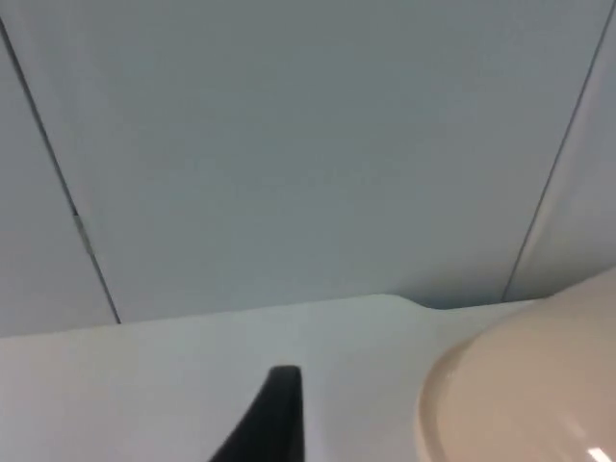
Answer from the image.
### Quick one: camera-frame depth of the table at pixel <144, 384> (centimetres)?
53.5 cm.

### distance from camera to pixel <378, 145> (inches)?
18.5 in.

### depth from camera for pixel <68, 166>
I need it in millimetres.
443 mm.

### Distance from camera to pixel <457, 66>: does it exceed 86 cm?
Nope.

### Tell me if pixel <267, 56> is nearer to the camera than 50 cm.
Yep.

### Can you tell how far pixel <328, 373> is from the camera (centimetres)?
54.2 cm.

